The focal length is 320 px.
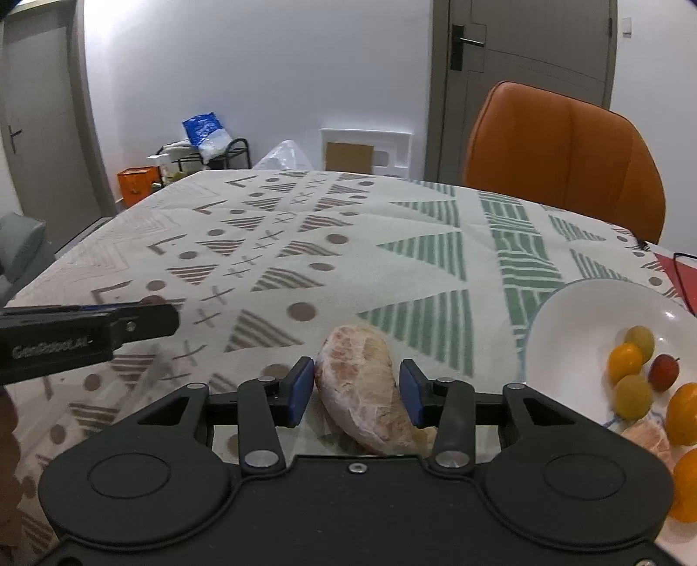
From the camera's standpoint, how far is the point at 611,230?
32.1 centimetres

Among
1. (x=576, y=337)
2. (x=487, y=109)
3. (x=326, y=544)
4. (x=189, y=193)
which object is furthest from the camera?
(x=487, y=109)

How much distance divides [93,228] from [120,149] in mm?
664

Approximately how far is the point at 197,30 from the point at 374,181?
1.89m

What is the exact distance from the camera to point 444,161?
147.5 cm

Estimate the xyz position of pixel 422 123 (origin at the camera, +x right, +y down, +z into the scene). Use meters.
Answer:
(0.310, -0.785, 1.399)

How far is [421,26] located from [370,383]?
159.0 cm

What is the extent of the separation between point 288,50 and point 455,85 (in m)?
0.85

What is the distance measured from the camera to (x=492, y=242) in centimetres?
27.6

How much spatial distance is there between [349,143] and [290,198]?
51.97 inches

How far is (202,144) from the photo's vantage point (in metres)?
1.54

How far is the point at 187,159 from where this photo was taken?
169.8 centimetres

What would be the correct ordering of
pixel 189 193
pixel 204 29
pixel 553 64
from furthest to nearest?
1. pixel 204 29
2. pixel 553 64
3. pixel 189 193

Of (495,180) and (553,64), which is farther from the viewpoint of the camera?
(553,64)

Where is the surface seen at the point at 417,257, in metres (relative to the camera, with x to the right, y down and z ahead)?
(0.047, -0.024, 0.258)

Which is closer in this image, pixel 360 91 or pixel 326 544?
pixel 326 544

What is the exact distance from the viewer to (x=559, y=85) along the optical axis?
1.06 metres

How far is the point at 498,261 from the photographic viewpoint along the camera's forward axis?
0.26 meters

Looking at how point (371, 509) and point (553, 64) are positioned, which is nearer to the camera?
point (371, 509)

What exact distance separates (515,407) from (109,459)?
96mm

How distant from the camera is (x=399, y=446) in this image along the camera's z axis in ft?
0.34

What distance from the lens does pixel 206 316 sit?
0.20 m

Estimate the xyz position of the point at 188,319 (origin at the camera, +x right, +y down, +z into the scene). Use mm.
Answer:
(-116, 22, 201)
